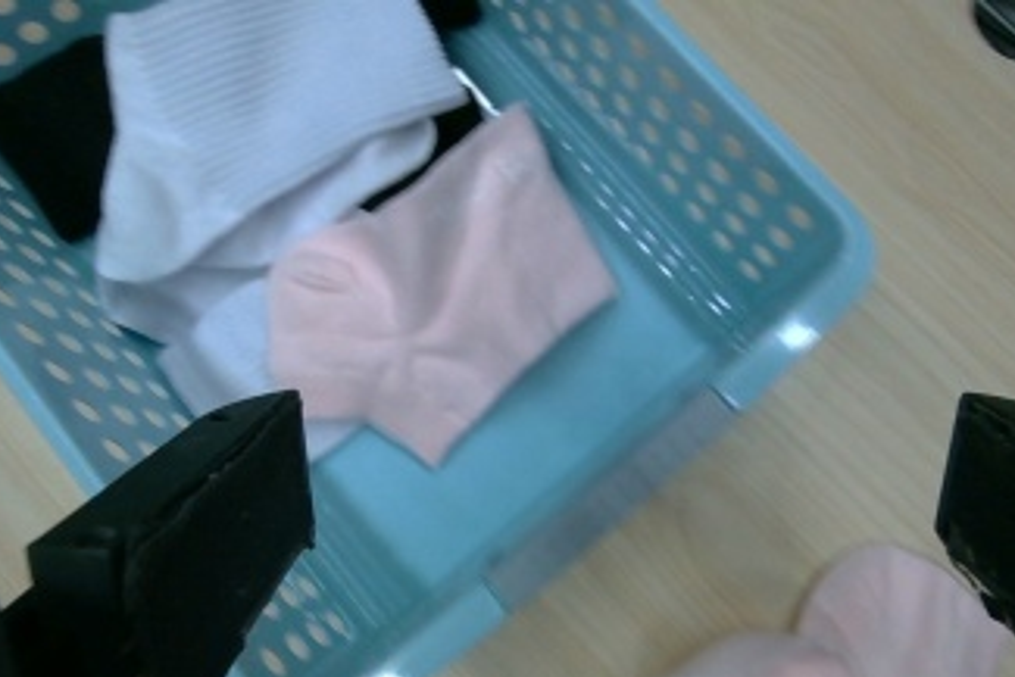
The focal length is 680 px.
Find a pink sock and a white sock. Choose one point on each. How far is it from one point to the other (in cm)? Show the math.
Pink sock: pixel (438, 307), depth: about 24.2 cm
White sock: pixel (251, 120), depth: about 23.9 cm
Gap in the image plane: about 9.4 cm
Depth gap = 24.2 - 23.9 = 0.3 cm
Straight-line distance = sqrt(gap in the image plane^2 + depth gap^2) = sqrt(9.4^2 + 0.3^2) = 9.4 cm
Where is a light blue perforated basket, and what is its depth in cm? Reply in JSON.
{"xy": [772, 235], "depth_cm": 22.3}
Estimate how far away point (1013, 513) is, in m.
0.079
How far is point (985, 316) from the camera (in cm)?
27.4
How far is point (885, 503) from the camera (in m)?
0.260
